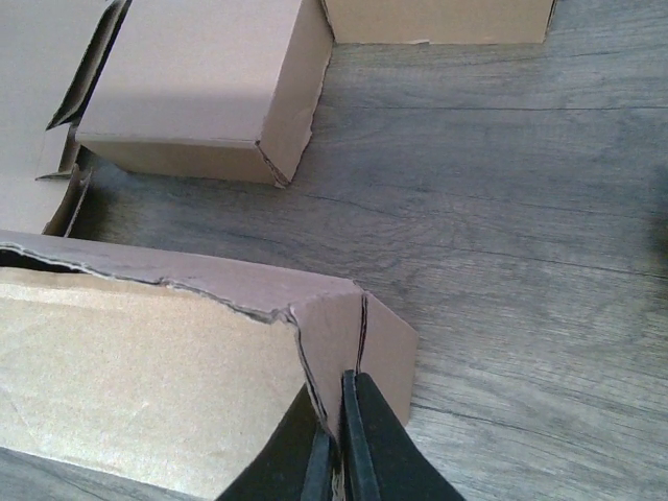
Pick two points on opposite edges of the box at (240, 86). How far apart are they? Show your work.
True size ≈ 19.6 cm
Edges: (103, 74), (319, 94)
Apparent size = √((319 − 103)² + (94 − 74)²) = 217 px
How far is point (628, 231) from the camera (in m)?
0.269
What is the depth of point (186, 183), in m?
0.381
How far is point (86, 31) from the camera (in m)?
0.458
